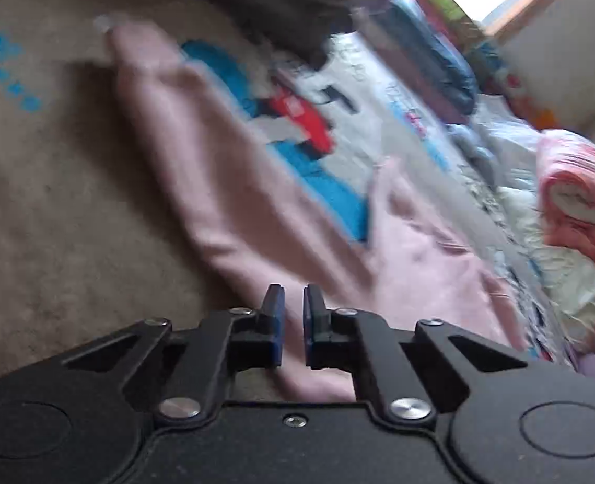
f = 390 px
how far the spot at pixel (x=272, y=100) from the spot at pixel (x=123, y=385)
Measure in cm.
Answer:
About 31 centimeters.
Report the depth value at the spot at pixel (x=586, y=341). Measure in cm.
Answer:
About 78 centimeters from the camera.
Between the spot at pixel (x=123, y=385) and the spot at pixel (x=63, y=138), which is further from where the shot was taken?
Answer:
The spot at pixel (x=63, y=138) is further.
How much distance separates the camera from the spot at pixel (x=538, y=329)? Measure in cm.
Answer:
Depth: 61 centimeters.
What's the camera depth reading for the spot at pixel (x=183, y=404)? Measure in cm.
Answer:
6 centimeters.
Please report the distance between the lens and the spot at pixel (x=182, y=4). Measure in cm.
Answer:
Somewhere near 33 centimeters.
Please tell me the depth of the spot at pixel (x=272, y=100) as seen from the camera. Measure in cm.
Answer:
33 centimeters from the camera.
